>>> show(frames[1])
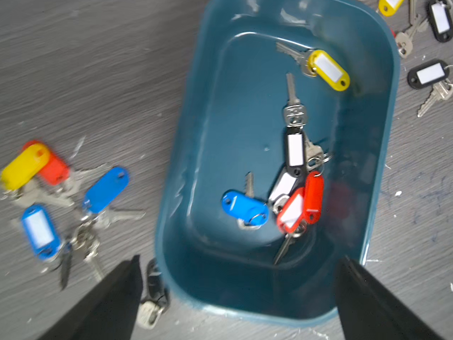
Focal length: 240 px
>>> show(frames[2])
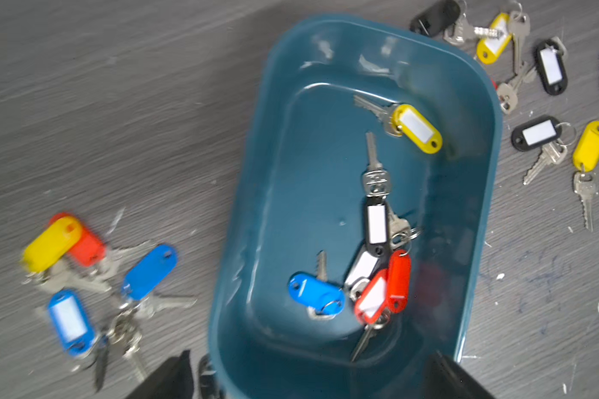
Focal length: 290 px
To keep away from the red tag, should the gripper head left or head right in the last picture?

left

